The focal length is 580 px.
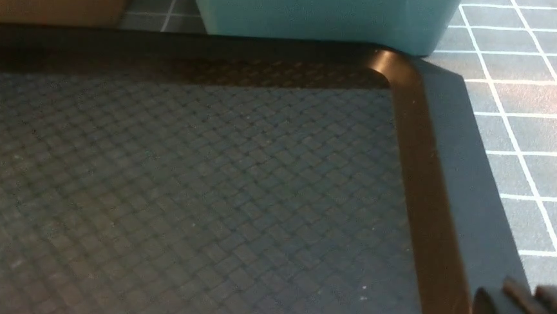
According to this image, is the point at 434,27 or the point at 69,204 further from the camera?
the point at 434,27

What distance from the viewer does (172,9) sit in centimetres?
48.6

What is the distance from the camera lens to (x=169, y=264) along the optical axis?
28.1cm

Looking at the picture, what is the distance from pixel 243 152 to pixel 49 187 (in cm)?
10.6

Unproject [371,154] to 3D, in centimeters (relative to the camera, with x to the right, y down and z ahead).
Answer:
(5.5, -0.2, 34.3)

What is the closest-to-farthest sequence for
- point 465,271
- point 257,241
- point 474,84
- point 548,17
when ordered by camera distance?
point 465,271
point 257,241
point 474,84
point 548,17

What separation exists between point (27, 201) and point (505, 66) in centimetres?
33.0

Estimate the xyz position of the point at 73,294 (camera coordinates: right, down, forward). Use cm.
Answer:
(-9.2, 6.2, 26.7)

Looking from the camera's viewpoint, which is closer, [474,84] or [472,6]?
[474,84]

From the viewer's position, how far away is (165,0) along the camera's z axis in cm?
49.8

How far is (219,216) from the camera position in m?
0.305

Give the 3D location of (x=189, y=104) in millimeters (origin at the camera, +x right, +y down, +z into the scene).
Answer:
(-57, -34, 380)

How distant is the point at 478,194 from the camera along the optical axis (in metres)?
0.275

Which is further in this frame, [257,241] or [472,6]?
[472,6]

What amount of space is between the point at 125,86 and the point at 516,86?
26.8 centimetres

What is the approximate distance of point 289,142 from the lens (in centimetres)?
35.1

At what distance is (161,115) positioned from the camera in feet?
1.219

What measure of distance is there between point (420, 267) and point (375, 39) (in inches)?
7.92

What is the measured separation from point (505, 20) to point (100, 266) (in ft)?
1.228

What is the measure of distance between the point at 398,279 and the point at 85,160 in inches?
7.37

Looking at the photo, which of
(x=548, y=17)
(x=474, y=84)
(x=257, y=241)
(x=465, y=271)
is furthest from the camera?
(x=548, y=17)

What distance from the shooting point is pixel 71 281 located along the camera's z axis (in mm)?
273

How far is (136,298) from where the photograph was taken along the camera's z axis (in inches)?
10.47
